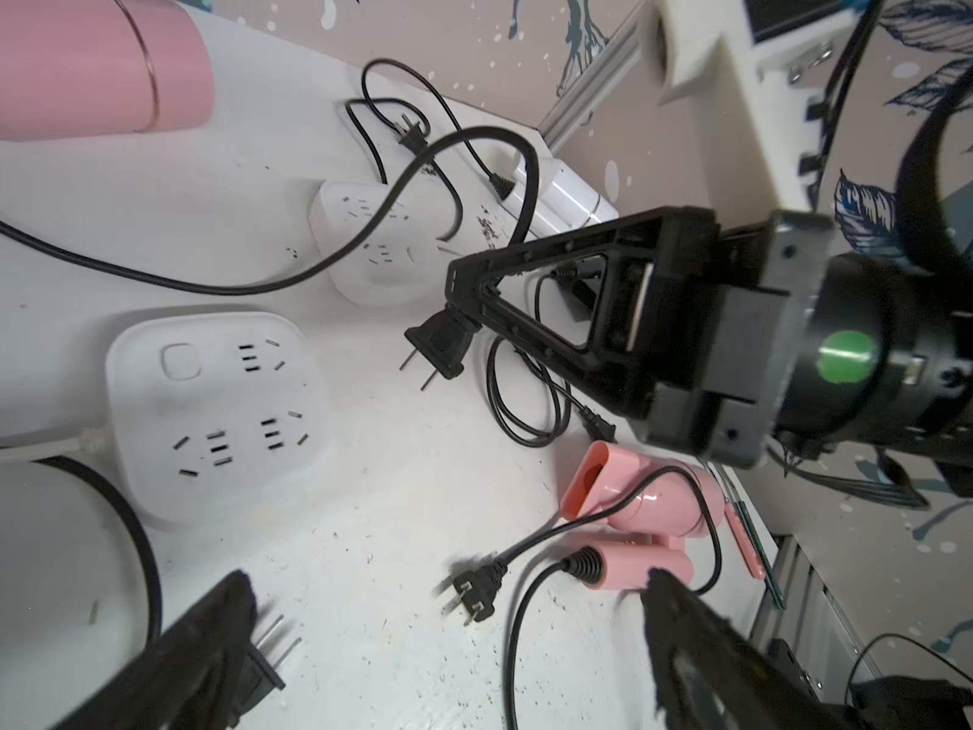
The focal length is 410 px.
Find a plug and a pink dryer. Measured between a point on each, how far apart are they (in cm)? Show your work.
Plug: pixel (436, 347), depth ≈ 17.2 cm
Pink dryer: pixel (53, 62), depth ≈ 20.6 cm
Offset across the image ≈ 23.6 cm
Depth offset = 20.6 - 17.2 = 3.4 cm
Total distance = √(offset across the image² + depth offset²) = √(23.6² + 3.4²) = 23.8 cm
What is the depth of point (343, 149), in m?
0.39
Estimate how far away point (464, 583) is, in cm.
26.0
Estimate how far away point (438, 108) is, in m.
0.55
